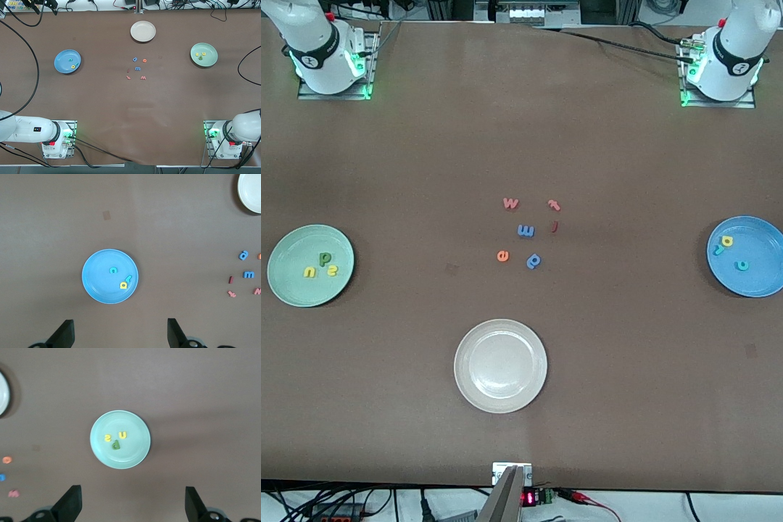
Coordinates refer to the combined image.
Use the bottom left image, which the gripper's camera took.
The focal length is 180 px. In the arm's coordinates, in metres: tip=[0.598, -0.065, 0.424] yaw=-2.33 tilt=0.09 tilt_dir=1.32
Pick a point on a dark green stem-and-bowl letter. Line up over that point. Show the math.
Dark green stem-and-bowl letter: pixel (116, 445)
Where the gripper would land: (152, 424)
Error right in the picture ≈ -0.121 m
Error up in the picture ≈ -0.073 m
Picture right, in the arm's axes = (cos(yaw), sin(yaw)) = (cos(-2.33), sin(-2.33)) = (-0.688, -0.725)
Picture up, in the arm's axes = (-sin(yaw), cos(yaw)) = (0.725, -0.688)
Move = error right · picture right + error up · picture up = -0.121 · (-0.688, -0.725) + (-0.073) · (0.725, -0.688) = (0.030, 0.138) m
Target = tip + move = (0.598, -0.065) + (0.030, 0.138) = (0.628, 0.073) m
Length of the move = √(0.030² + 0.138²) = 0.141 m
Lined up before moving (within 0.02 m)? 0.141 ≥ 0.02, so no
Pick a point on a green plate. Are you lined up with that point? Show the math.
Green plate: pixel (132, 453)
Where the gripper would land: (152, 424)
Error right in the picture ≈ -0.068 m
Error up in the picture ≈ -0.099 m
Picture right, in the arm's axes = (cos(yaw), sin(yaw)) = (cos(-2.33), sin(-2.33)) = (-0.688, -0.725)
Picture up, in the arm's axes = (-sin(yaw), cos(yaw)) = (0.725, -0.688)
Move = error right · picture right + error up · picture up = -0.068 · (-0.688, -0.725) + (-0.099) · (0.725, -0.688) = (-0.025, 0.117) m
Target = tip + move = (0.598, -0.065) + (-0.025, 0.117) = (0.573, 0.052) m
Length of the move = √((-0.025)² + 0.117²) = 0.120 m
Lined up (within 0.02 m)? 0.120 ≥ 0.02, so no
